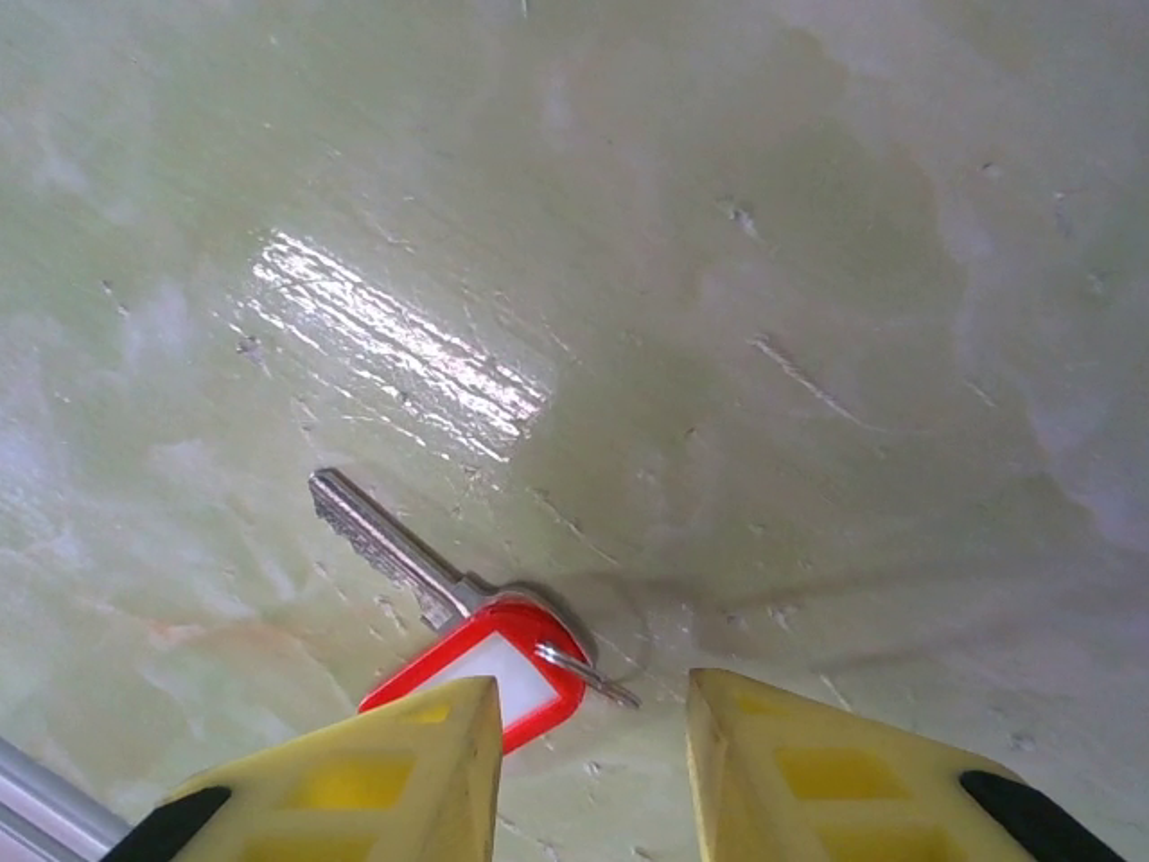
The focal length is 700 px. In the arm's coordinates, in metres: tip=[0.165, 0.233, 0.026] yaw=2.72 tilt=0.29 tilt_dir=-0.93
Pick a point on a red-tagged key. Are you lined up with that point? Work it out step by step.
Red-tagged key: at (460, 620)
Spot straight below the gripper: (617, 641)
Error right in the image ≈ -0.025 m
Error up in the image ≈ 0.001 m
Image right, in the arm's axes = (cos(yaw), sin(yaw)) = (cos(2.72), sin(2.72)) = (-0.912, 0.409)
Image up, in the arm's axes = (-sin(yaw), cos(yaw)) = (-0.409, -0.912)
Move = error right · image right + error up · image up = -0.025 · (-0.912, 0.409) + 0.001 · (-0.409, -0.912) = (0.022, -0.011) m
Target = tip + move = (0.165, 0.233) + (0.022, -0.011) = (0.187, 0.222) m
Length of the move = √(0.022² + (-0.011)²) = 0.025 m
Lined up (within 0.02 m)? 0.025 ≥ 0.02, so no
